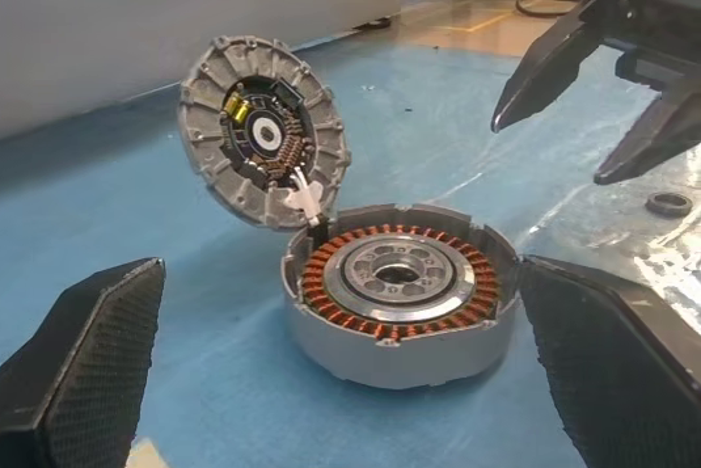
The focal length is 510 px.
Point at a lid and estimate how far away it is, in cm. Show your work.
Pixel: (260, 119)
Edges: (196, 65), (334, 203)
Span in pixels = √((334 − 196)² + (203 − 65)²) = 195 px
True span ≈ 9.1 cm
Distance = focal length × true span / span in pixels = 510 × 9.1 / 195 = 23.8 cm
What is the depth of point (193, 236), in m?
0.315
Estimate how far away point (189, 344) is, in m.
0.233
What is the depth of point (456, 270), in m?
0.208
